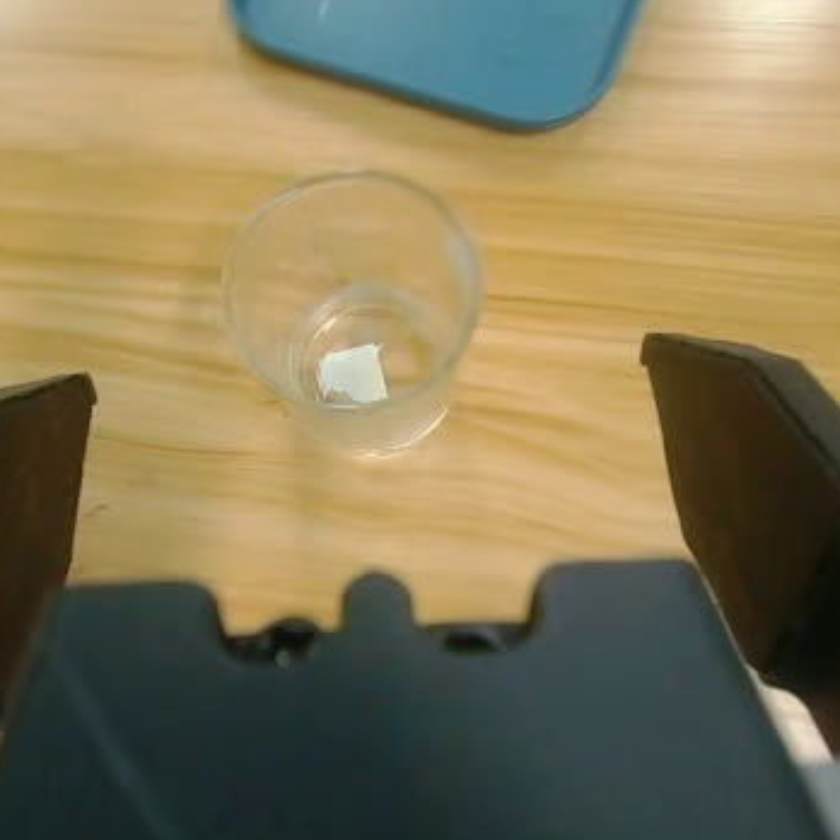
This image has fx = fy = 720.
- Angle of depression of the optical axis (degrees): 77
